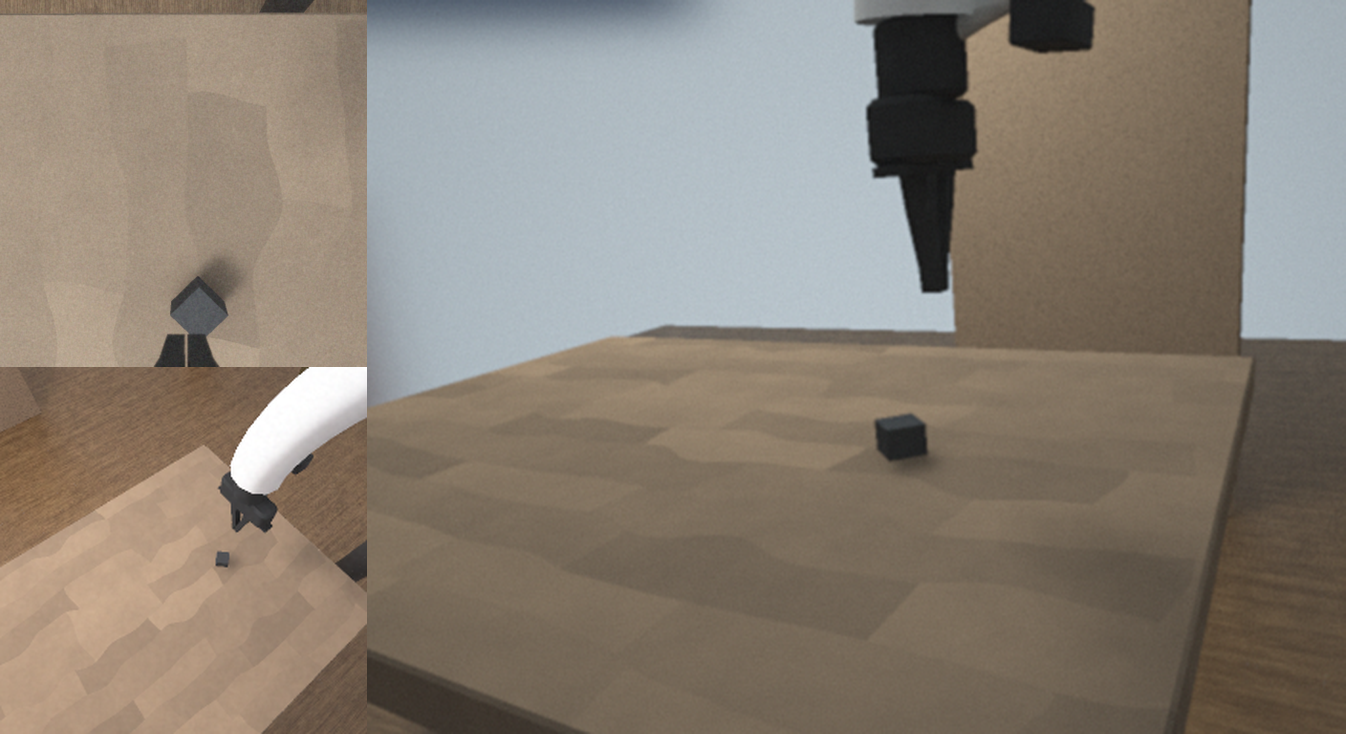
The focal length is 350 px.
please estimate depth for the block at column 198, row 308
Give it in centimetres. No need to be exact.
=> 22 centimeters
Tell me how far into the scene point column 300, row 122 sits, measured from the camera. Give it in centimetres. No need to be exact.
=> 23 centimeters
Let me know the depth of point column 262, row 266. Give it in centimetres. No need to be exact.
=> 24 centimeters
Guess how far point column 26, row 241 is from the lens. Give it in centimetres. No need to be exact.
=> 24 centimeters
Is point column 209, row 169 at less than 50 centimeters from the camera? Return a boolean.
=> true
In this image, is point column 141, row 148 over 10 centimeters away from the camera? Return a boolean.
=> true
